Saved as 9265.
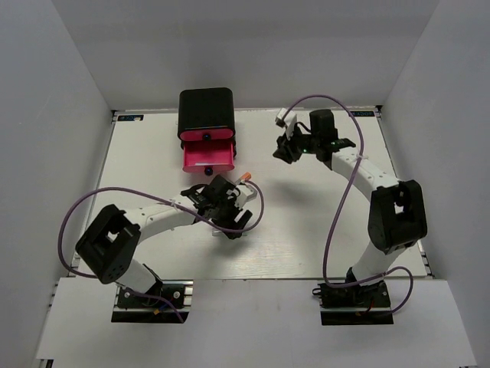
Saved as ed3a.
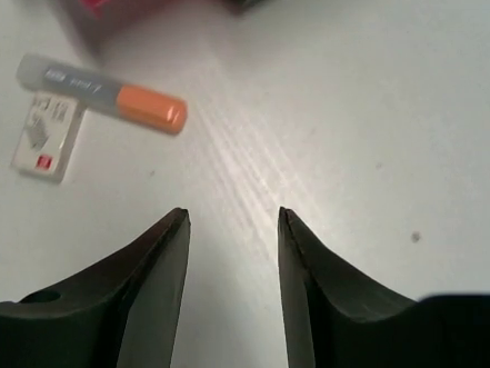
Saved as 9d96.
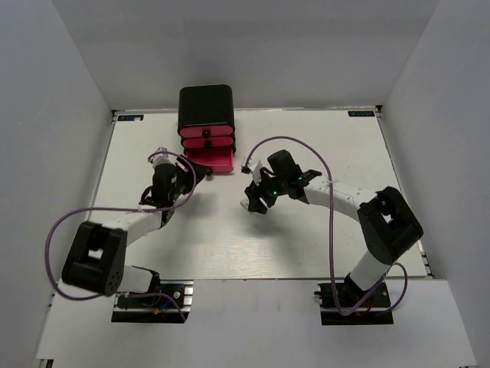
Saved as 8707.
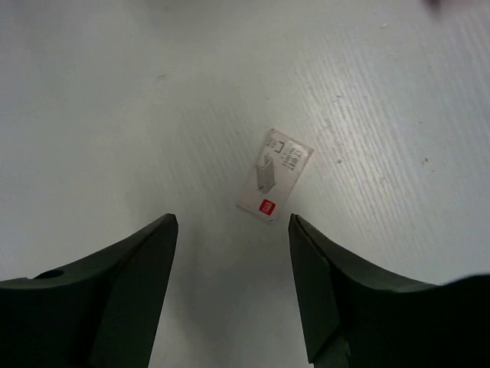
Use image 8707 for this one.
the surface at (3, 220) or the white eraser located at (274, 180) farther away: surface at (3, 220)
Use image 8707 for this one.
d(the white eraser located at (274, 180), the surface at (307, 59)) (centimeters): 8
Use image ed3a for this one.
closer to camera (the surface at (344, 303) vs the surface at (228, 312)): surface at (344, 303)
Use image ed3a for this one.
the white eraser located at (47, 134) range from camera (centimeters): 29
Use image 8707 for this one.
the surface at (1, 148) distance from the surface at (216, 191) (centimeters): 19
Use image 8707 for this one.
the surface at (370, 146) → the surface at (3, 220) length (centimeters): 29
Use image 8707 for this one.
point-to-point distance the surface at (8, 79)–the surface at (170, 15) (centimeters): 14
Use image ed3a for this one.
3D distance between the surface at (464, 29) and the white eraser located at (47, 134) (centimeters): 31
